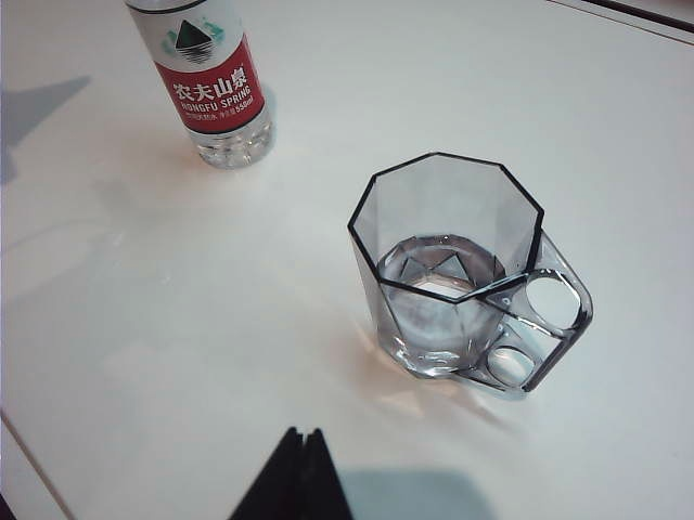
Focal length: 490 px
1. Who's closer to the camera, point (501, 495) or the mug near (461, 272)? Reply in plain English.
When point (501, 495) and the mug near (461, 272) are compared by distance to the camera, the closer is point (501, 495).
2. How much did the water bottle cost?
I can't tell the bottle's price from the photo.
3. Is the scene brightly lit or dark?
Brightly lit
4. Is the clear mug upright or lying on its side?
The clear mug is standing upright.
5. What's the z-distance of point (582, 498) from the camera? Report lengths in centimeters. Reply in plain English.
The distance from the camera to point (582, 498) comes out to 23.5cm.
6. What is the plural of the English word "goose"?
Geese
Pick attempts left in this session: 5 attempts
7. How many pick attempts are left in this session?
There are 5 attempts left in this session.
